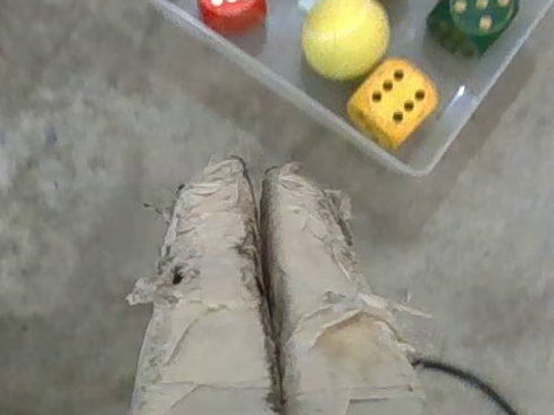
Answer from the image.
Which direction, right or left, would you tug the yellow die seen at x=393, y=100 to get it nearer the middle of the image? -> Left
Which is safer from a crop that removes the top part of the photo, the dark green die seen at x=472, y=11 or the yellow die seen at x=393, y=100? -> The yellow die
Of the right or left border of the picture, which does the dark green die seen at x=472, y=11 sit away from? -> Left
